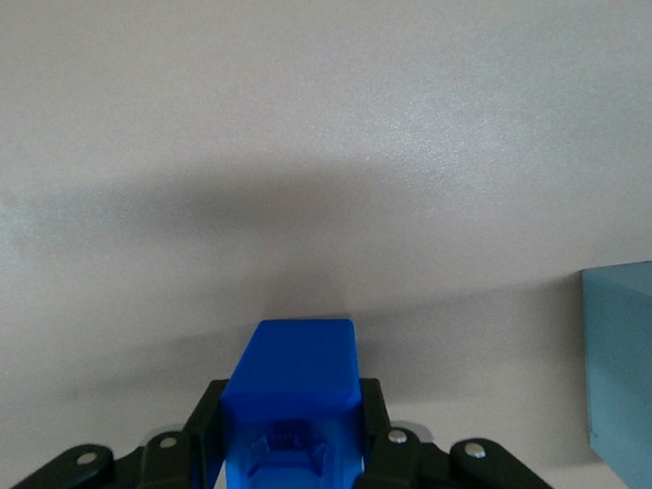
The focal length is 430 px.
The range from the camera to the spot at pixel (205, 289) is 20.4 cm.
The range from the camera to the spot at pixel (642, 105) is 18.4 cm.
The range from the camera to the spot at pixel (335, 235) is 19.8 cm.
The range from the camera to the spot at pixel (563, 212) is 19.2 cm.
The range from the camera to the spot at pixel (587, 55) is 18.2 cm.
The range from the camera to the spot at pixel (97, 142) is 19.4 cm.
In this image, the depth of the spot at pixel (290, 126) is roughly 19.1 cm.
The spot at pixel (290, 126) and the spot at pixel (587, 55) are 13.2 cm apart.
